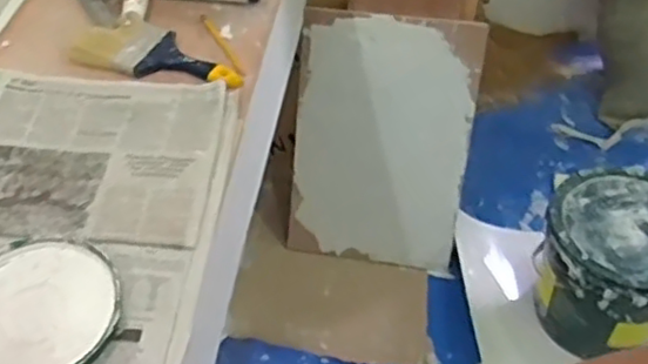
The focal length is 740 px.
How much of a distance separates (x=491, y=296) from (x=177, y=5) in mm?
1102

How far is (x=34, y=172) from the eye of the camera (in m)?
0.89

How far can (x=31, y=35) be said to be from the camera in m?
1.10

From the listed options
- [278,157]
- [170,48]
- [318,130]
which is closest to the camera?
[170,48]

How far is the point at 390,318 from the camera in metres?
1.78

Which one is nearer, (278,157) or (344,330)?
(344,330)

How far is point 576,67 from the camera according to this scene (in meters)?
2.42

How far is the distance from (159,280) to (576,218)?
1.07 meters

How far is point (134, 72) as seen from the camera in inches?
39.61

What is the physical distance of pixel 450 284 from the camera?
1.85 m

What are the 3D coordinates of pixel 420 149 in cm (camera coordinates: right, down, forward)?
(22.0, -7.6, 172.6)

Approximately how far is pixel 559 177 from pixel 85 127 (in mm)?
1528

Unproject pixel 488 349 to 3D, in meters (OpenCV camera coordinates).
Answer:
(0.347, 0.353, 1.641)

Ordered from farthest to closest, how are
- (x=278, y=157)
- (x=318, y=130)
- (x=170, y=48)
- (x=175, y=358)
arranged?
(x=278, y=157) > (x=318, y=130) > (x=170, y=48) > (x=175, y=358)

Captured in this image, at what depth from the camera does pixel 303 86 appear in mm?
1726

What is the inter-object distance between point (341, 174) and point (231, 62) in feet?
2.61

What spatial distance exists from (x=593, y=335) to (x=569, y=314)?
0.199ft

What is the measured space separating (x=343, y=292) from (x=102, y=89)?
979 millimetres

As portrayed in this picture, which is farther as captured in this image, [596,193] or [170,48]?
[596,193]

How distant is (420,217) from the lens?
1.80m

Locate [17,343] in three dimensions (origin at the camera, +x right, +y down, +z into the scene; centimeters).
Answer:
(-30.4, 16.0, 72.0)

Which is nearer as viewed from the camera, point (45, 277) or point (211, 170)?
point (45, 277)

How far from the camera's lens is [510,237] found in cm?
190.4
